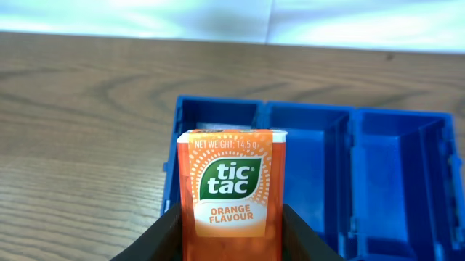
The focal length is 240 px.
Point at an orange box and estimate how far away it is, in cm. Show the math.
Location: (231, 159)
Edges: (181, 195), (282, 195)
Size in the image = 282 - 181 = 101 px
Real size ≈ 3.1 cm
Distance from the camera = focal length * real size / size in the image = 240 * 3.1 / 101 = 7.4 cm
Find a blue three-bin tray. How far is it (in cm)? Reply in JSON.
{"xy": [373, 193], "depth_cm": 30.7}
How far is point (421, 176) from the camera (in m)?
0.274
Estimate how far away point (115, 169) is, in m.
0.335
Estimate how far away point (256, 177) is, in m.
0.071
